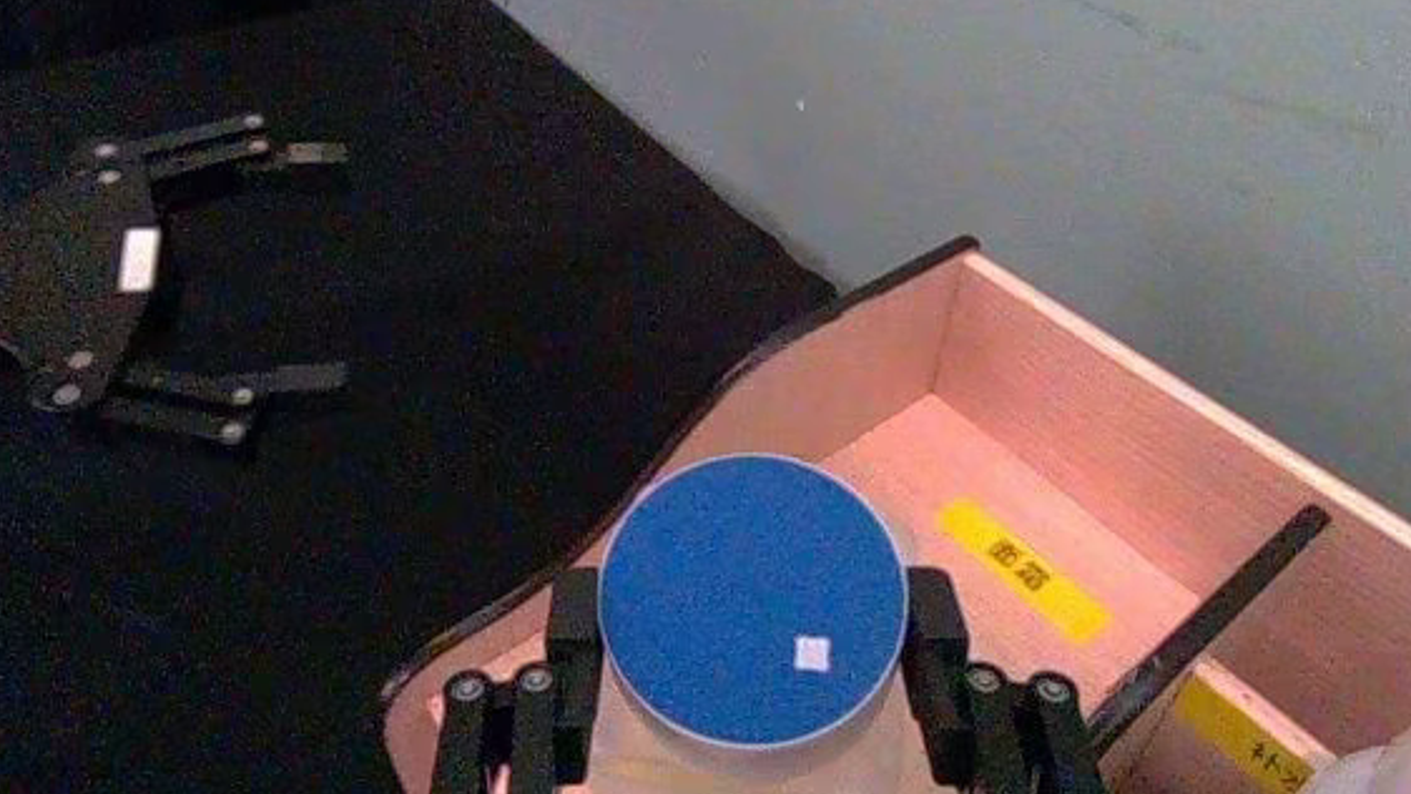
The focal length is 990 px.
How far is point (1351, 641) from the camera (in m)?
0.222
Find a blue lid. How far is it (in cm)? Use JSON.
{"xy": [754, 586], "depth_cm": 14.7}
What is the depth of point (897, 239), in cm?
43.9
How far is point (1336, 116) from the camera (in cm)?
26.1
